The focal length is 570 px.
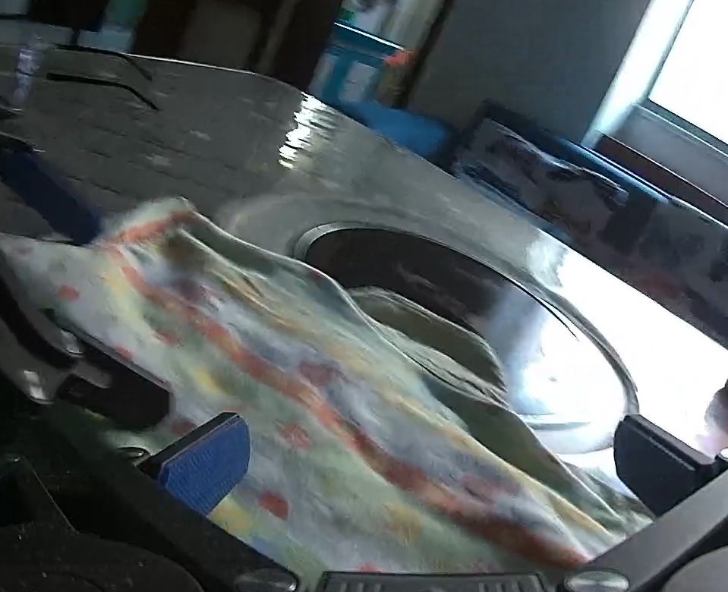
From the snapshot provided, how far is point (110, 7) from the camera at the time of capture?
386.2 cm

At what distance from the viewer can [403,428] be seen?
0.208 metres

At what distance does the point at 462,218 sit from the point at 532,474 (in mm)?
397

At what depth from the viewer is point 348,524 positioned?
16.2cm

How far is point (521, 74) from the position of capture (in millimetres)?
2077

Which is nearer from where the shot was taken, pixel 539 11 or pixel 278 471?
pixel 278 471

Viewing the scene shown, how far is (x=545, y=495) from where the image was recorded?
0.658 feet

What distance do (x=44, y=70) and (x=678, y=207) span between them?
183.4 centimetres

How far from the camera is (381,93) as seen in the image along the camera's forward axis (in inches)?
157.41

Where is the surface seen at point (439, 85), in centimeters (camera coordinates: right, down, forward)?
(30.9, -89.6, 226.7)

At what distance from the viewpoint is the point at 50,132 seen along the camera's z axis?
0.369m

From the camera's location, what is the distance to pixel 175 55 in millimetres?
3121

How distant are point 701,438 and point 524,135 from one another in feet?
6.119

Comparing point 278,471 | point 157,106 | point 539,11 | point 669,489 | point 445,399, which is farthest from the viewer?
point 539,11

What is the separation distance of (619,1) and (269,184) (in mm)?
2004

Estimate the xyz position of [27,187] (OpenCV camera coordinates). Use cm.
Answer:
(-13.8, -4.2, 19.7)

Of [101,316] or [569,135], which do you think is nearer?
[101,316]

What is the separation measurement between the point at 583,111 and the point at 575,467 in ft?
6.720

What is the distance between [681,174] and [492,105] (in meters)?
0.996

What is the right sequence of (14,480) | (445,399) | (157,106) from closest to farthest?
(14,480) < (445,399) < (157,106)

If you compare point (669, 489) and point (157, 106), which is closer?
point (669, 489)

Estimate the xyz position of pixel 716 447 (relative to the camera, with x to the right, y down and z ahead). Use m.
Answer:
(0.253, 0.114, 0.342)

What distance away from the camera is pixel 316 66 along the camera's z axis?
2928 millimetres
